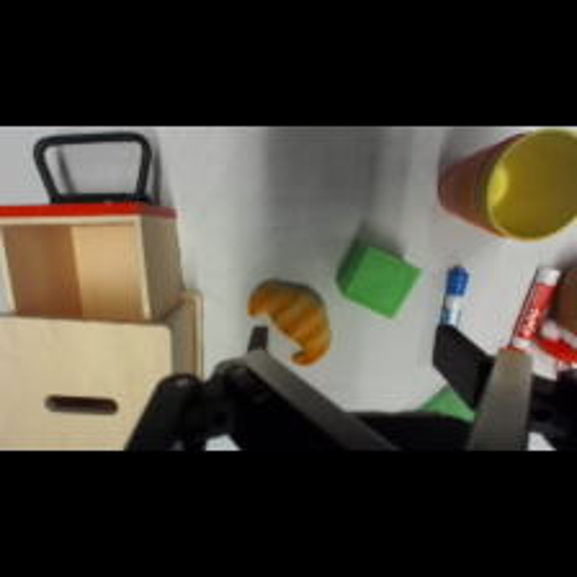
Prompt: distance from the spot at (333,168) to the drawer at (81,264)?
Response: approx. 28.8 cm

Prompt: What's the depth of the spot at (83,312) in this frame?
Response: approx. 34.8 cm

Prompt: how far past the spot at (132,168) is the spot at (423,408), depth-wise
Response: approx. 8.5 cm

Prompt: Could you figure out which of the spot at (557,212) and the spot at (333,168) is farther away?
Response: the spot at (333,168)

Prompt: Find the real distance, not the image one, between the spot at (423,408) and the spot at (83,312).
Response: approx. 42.5 cm

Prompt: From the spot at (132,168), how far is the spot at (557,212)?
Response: approx. 38.9 cm

